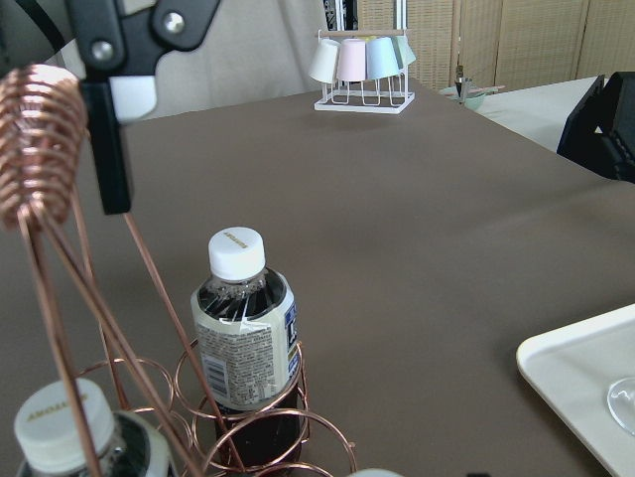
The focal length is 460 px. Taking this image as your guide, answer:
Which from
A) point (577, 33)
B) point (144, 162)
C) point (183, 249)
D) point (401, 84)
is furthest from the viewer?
point (577, 33)

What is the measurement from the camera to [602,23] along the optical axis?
6.805 feet

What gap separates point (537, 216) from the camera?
64.9cm

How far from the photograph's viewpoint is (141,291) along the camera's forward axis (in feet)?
1.93

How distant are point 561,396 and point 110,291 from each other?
1.717 feet

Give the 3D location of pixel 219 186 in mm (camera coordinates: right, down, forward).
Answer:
(-182, -93, 843)

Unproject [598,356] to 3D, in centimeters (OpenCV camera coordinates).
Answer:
(26.2, 11.2, 42.9)

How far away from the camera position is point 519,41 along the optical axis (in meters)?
2.07

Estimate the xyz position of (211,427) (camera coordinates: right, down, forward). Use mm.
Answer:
(-94, 168, 404)

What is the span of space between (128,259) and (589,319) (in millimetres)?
580

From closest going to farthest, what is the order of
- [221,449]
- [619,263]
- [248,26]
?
[221,449] < [619,263] < [248,26]

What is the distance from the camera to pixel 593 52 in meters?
2.14

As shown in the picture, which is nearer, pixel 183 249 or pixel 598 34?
pixel 183 249

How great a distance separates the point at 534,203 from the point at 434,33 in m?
1.32

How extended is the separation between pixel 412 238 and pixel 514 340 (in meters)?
0.21

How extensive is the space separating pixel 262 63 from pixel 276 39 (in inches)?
4.22

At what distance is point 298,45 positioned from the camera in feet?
6.04

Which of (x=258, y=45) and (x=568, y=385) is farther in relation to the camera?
(x=258, y=45)

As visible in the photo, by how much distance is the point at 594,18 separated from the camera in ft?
6.76

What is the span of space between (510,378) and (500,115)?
41.17 inches

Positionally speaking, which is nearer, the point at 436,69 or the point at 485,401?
the point at 485,401

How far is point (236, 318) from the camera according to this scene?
0.26m

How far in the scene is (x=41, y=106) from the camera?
0.11 metres
